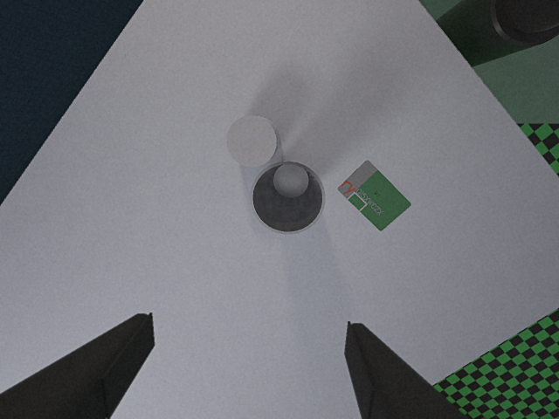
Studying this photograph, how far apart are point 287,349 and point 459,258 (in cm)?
28.9

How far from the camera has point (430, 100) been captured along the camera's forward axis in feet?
1.142

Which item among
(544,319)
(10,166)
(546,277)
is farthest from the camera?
(544,319)

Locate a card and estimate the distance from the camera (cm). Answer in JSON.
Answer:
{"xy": [374, 195], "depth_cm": 38.4}

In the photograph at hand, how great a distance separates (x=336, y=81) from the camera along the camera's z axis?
1.147ft

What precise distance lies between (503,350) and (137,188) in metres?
1.406

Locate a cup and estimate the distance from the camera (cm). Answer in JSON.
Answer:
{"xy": [287, 197], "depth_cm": 38.9}

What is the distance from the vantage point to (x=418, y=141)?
1.188 feet

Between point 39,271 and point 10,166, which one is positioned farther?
point 10,166

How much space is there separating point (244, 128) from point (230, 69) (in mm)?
88

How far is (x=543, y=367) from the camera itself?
113.2 cm

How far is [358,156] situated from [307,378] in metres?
0.365

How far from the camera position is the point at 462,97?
0.344m

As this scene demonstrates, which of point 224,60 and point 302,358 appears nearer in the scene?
point 224,60

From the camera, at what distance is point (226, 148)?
0.382 meters

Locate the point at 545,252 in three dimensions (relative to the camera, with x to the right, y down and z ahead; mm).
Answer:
(356, 58, 389)

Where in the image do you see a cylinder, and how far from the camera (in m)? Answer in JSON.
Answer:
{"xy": [252, 140], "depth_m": 0.329}

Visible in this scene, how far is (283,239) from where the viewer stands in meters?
0.412

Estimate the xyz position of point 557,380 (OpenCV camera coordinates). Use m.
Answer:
(1.093, 0.671, 1.142)

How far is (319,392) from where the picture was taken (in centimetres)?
48.4
